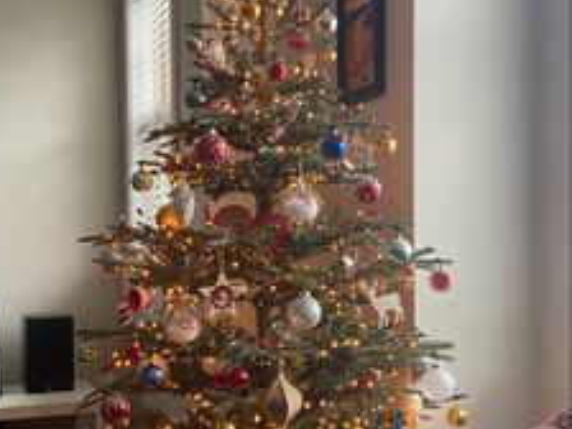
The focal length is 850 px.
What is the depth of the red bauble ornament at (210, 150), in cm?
194.6
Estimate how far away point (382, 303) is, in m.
2.13
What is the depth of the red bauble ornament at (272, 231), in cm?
204.7
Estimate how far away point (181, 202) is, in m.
1.99
